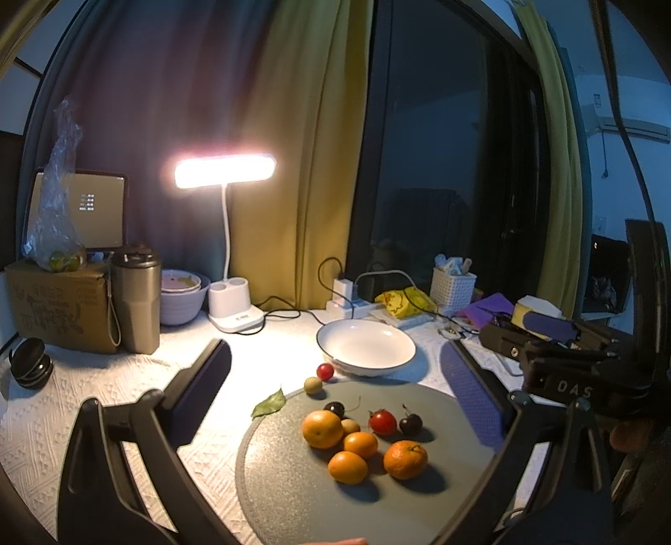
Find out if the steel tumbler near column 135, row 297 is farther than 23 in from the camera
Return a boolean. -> false
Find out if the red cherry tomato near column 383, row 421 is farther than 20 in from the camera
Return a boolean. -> false
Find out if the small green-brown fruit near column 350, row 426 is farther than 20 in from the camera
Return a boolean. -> false
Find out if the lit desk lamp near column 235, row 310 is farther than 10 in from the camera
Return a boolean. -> true
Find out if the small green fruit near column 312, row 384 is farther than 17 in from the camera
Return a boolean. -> false
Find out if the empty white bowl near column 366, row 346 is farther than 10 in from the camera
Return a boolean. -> true
